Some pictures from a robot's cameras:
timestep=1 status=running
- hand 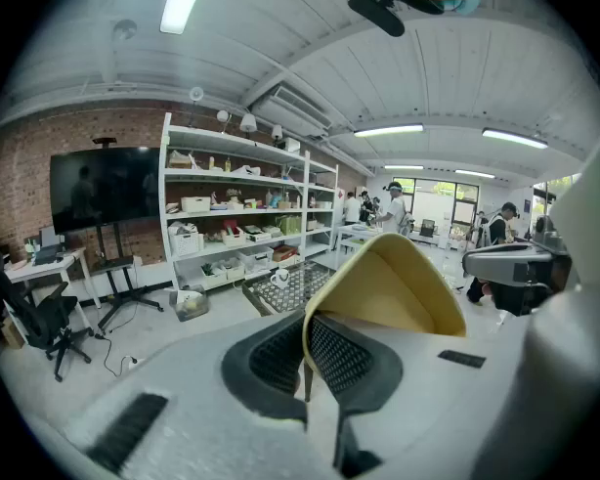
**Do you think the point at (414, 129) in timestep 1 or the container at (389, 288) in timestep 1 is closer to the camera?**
The container at (389, 288) in timestep 1

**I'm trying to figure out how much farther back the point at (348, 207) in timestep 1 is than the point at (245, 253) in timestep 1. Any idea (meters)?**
1.61 meters

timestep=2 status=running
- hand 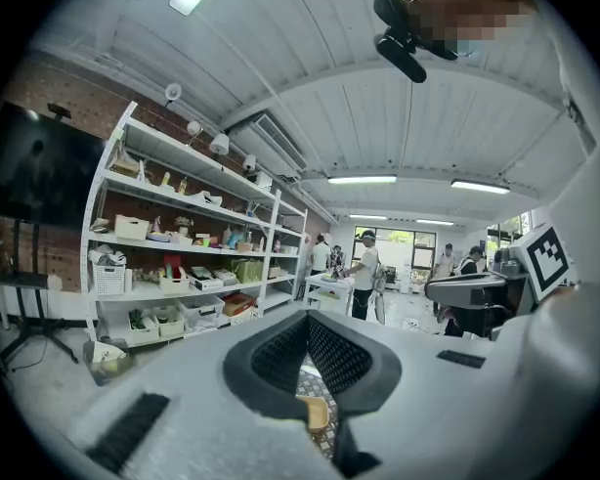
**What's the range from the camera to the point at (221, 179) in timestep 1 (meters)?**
1.82 meters

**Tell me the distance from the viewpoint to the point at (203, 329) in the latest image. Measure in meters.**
1.18 meters

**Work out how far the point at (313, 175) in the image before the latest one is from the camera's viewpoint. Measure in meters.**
3.34 meters

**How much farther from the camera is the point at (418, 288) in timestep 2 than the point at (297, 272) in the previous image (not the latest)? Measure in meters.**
3.69 meters

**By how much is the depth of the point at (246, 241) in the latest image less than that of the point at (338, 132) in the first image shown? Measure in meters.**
0.86 meters

